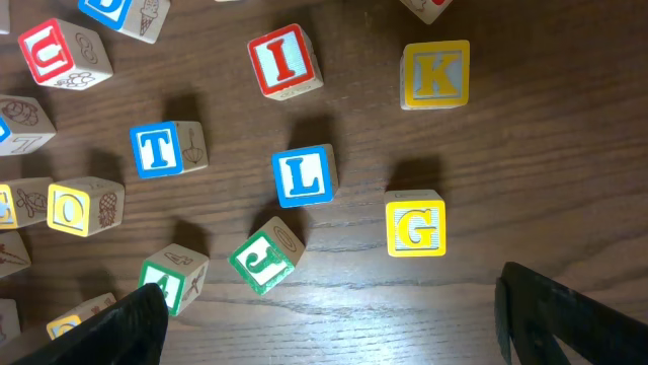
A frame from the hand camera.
Tell me if the tool tip is pointed at the yellow cube at (415, 207) with no more than 30 mm of miss.
=> no
How much do the fingers need to go left or right to get in line with the red-lettered cube at (281, 55) (mm)? Just the number. Count right as positive.
=> -21
What's the distance from my viewpoint to the bare-wood cube at (84, 198) (mm)? Just the number.
=> 203
